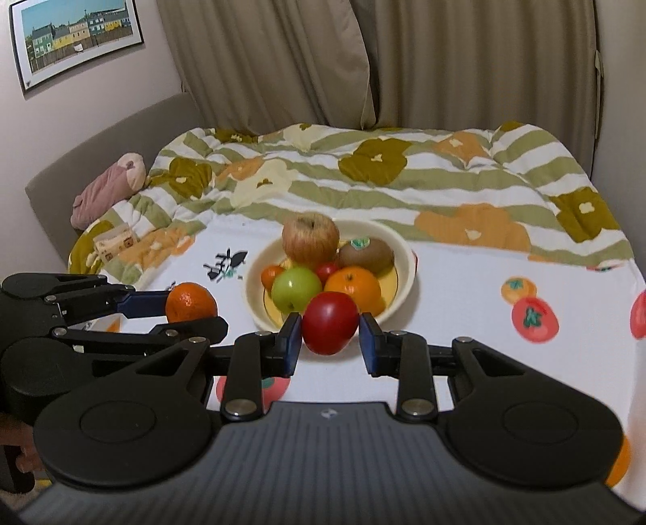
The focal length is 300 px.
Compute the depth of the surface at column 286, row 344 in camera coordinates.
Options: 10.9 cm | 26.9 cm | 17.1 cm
10.9 cm
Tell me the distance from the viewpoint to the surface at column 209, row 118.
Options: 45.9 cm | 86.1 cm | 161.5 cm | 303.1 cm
161.5 cm
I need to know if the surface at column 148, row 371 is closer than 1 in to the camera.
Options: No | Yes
No
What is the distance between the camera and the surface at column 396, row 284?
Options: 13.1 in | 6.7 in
13.1 in
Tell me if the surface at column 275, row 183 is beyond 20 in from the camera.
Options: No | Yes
Yes
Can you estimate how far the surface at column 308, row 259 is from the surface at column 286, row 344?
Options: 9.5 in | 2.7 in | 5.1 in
9.5 in
